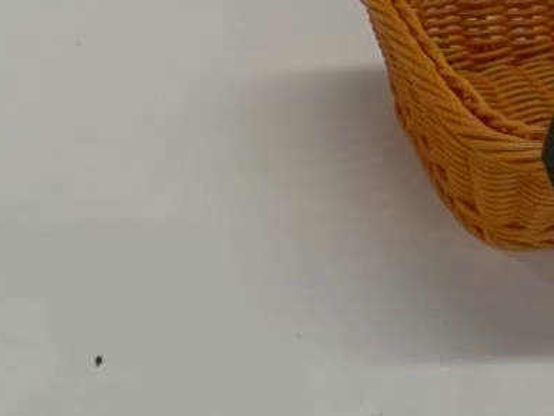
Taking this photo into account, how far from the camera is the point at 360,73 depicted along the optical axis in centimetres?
51.7

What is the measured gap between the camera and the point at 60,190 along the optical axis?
1.416 feet

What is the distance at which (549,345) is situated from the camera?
386 mm

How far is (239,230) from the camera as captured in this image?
420 millimetres

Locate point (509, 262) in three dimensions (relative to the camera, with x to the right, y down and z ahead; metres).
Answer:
(0.098, 0.023, 0.418)

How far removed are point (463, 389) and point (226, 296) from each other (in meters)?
0.100

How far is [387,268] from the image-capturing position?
41.0 centimetres

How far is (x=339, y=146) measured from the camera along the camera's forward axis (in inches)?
18.46

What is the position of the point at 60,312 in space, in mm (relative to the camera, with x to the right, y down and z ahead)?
(-91, 43, 378)

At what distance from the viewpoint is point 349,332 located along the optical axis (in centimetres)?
38.3

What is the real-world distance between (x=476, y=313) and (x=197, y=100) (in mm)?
186

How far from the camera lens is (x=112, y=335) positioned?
0.371 metres

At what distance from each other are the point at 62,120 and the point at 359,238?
0.166 m

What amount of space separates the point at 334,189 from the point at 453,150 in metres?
0.075

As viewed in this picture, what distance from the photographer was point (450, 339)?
384 mm

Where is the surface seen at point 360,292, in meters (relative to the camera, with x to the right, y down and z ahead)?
(0.033, 0.035, 0.399)
